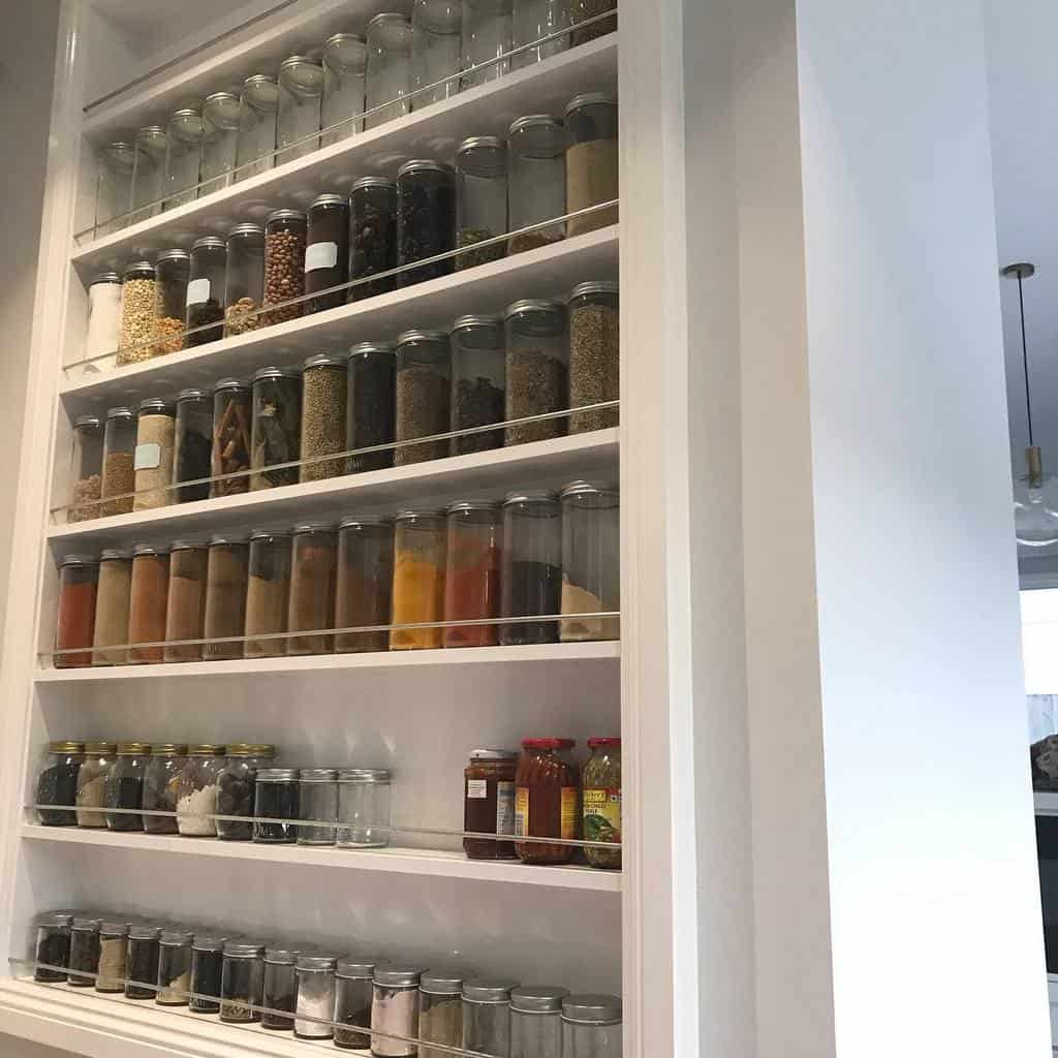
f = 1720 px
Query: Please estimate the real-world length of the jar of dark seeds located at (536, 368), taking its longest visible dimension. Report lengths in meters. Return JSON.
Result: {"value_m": 0.15}
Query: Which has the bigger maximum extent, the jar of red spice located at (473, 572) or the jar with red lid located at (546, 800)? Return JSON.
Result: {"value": "jar of red spice"}
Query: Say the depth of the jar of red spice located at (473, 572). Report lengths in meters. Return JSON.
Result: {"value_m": 1.86}
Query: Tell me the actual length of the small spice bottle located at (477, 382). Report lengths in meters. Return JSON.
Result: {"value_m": 0.15}
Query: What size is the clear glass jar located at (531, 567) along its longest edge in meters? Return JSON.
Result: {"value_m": 0.16}
